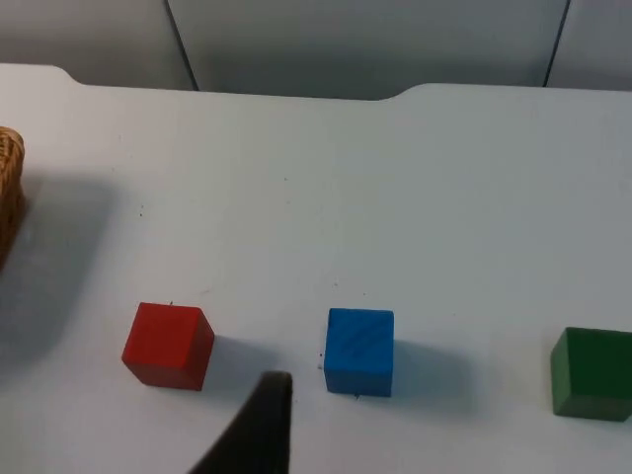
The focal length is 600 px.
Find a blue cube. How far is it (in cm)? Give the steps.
Location: (358, 351)
Endpoints: (357, 394), (360, 309)
Apparent size = √((360 - 357)² + (394 - 309)²) = 85 px
Real size ≈ 6.6 cm
Depth = focal length × real size / apparent size = 600 × 6.6 / 85 = 46.6 cm
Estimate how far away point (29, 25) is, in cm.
71.7
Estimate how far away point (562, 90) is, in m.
0.622
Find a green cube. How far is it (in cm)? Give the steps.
Location: (591, 359)
Endpoints: (591, 329), (591, 418)
Apparent size = 418 - 329 = 89 px
Real size ≈ 6.5 cm
Depth = focal length × real size / apparent size = 600 × 6.5 / 89 = 43.8 cm
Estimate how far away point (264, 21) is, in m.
0.641
